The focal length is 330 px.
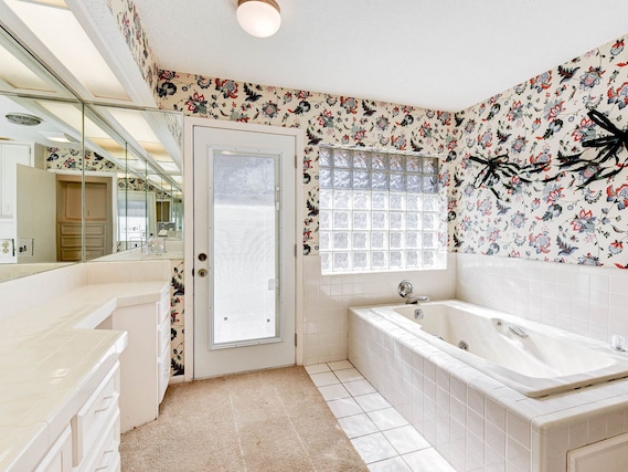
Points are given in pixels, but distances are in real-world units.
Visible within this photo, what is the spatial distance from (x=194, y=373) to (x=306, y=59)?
2447mm

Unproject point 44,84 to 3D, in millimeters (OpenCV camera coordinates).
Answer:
(-1420, -800, 1792)

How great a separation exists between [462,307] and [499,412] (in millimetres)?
1577

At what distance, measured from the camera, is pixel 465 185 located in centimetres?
310

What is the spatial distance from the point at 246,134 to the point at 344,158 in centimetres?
91

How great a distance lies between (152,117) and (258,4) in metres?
1.31

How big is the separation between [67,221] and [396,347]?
2.14m

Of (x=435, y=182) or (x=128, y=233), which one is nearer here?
(x=128, y=233)

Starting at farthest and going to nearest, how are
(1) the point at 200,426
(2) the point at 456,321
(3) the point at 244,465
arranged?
(2) the point at 456,321 → (1) the point at 200,426 → (3) the point at 244,465

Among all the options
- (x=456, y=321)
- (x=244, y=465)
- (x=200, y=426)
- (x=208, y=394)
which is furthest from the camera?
(x=456, y=321)

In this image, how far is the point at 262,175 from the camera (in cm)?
267

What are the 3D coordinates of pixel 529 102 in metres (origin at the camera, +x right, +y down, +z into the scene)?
(1.66, -1.03, 2.43)

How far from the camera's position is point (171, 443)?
185 cm

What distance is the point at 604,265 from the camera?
1.97 meters

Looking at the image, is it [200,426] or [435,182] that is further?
[435,182]

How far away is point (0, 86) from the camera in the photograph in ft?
4.66

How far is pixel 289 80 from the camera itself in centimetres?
253

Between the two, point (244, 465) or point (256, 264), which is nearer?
point (244, 465)

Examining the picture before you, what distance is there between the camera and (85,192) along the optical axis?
2.12m

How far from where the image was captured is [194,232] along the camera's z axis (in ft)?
8.33

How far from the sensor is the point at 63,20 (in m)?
1.46

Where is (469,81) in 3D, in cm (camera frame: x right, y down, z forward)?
(122, -120, 248)

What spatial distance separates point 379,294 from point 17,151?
8.44 ft
